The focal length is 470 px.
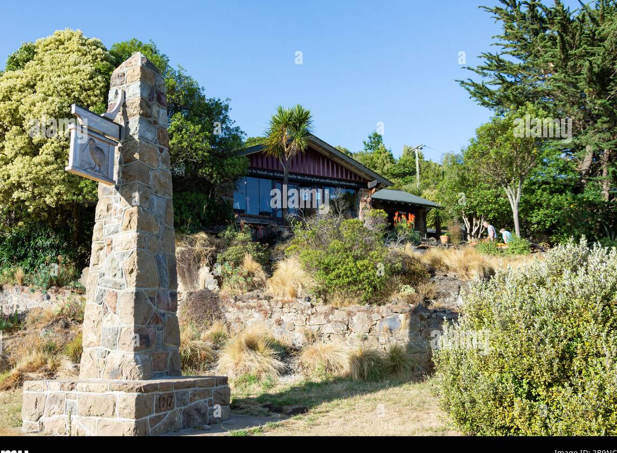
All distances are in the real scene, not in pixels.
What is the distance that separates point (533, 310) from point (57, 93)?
46.8 feet

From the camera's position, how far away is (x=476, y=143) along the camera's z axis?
20.1 m

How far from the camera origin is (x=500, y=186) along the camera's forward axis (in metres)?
21.2

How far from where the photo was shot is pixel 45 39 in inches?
610

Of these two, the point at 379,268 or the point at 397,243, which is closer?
the point at 379,268

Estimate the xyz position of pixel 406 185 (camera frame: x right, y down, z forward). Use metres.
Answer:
(7.90, -3.30, 37.87)

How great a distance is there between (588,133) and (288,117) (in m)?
12.2

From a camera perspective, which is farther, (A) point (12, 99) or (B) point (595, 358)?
(A) point (12, 99)

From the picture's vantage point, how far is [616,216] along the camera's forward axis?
65.8 feet

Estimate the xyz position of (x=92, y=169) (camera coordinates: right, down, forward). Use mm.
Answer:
(-2944, -782, 6340)

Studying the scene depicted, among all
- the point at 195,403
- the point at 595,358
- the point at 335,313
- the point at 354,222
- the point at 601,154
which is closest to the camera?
the point at 595,358

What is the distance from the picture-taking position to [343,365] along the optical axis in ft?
32.0

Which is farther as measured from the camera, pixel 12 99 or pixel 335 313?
pixel 12 99

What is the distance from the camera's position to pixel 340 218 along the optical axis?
14.4 meters

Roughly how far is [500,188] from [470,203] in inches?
85.6

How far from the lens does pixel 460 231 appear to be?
23936 millimetres

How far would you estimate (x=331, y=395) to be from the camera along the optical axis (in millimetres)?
8325

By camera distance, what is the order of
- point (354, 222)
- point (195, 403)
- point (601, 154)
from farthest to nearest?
point (601, 154) → point (354, 222) → point (195, 403)

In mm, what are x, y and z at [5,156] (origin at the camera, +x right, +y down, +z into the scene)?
(-9051, -2088, 13844)

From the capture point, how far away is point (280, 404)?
314 inches

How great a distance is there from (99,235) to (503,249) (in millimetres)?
14730

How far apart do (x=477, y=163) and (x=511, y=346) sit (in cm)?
1608
